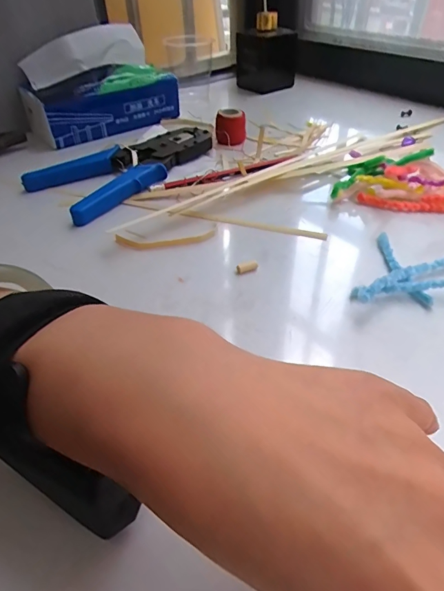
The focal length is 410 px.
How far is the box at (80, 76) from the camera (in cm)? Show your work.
Edges: (27, 117), (176, 78)
Real span across the line of sight ≈ 19.2 cm
Apparent span = √((176 − 27)² + (117 − 78)²) = 154 px
Depth = focal length × real span ÷ apparent span = 410 × 19.2 ÷ 154 = 51.1 cm
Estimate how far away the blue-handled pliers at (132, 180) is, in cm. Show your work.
Edges: (26, 191), (211, 133)
Real span across the line of sight ≈ 20.0 cm
Apparent span = √((211 − 26)² + (191 − 133)²) = 194 px
Depth = focal length × real span ÷ apparent span = 410 × 20.0 ÷ 194 = 42.3 cm
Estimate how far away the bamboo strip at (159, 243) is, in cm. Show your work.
Edges: (115, 241), (214, 235)
Real span across the line of sight ≈ 7.8 cm
Apparent span = √((214 − 115)² + (241 − 235)²) = 99 px
Depth = focal length × real span ÷ apparent span = 410 × 7.8 ÷ 99 = 32.3 cm
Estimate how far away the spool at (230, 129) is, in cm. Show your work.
Edges: (230, 108), (230, 146)
Real span across the line of sight ≈ 4.4 cm
Apparent span = 146 − 108 = 38 px
Depth = focal length × real span ÷ apparent span = 410 × 4.4 ÷ 38 = 47.5 cm
